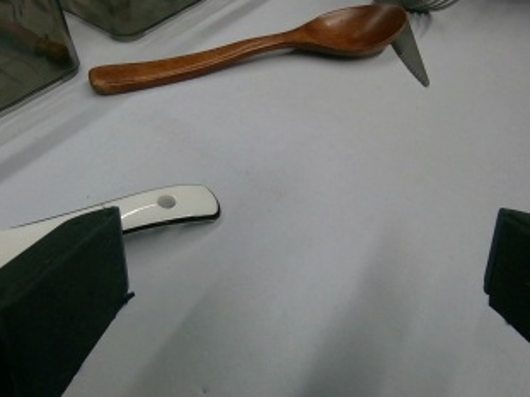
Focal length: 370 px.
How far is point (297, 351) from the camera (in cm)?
11.7
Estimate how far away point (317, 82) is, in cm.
20.2
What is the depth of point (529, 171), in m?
0.18
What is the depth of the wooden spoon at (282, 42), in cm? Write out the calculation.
True size: about 17.4 cm
Endpoints: (90, 72), (405, 24)
Size in the image = sqrt((405 - 90)^2 + (72 - 24)^2) = 319 px
Distance from the camera = focal length * true size / size in the image = 370 * 17.4 / 319 = 20.2 cm
